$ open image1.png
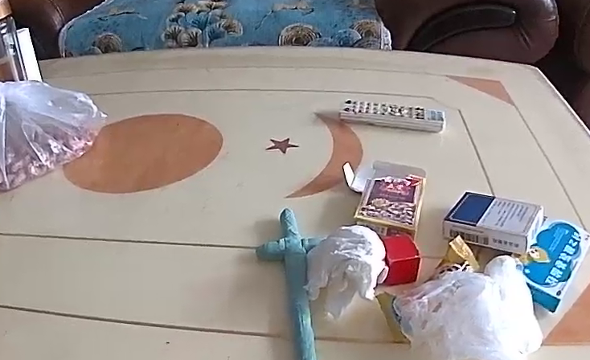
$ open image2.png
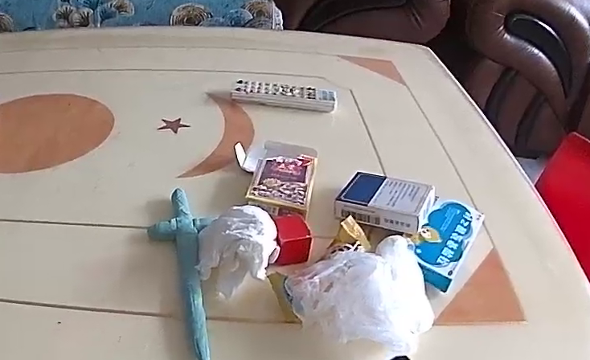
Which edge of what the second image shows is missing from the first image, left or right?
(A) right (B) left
A

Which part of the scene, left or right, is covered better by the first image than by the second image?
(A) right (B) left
B

